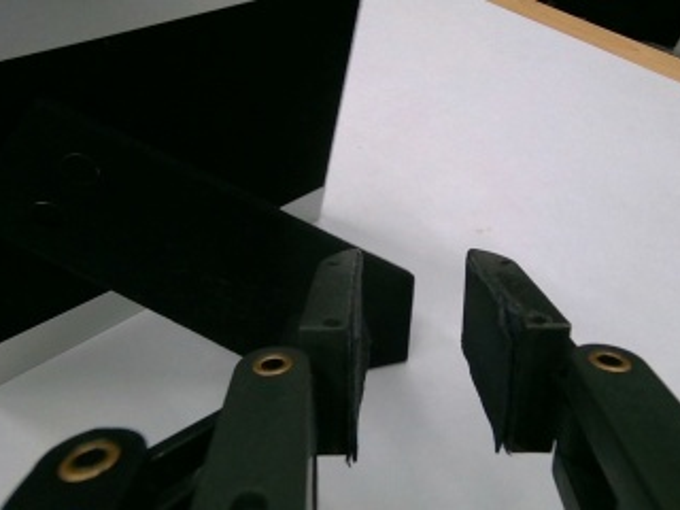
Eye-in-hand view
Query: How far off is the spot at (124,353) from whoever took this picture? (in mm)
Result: 192mm.
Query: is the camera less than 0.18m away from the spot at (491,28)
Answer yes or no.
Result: No.
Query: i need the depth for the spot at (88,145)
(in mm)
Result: 123mm.
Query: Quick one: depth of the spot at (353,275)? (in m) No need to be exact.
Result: 0.09m.
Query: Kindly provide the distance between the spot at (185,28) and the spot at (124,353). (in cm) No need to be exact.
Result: 13cm.
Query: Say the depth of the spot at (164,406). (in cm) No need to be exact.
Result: 18cm.
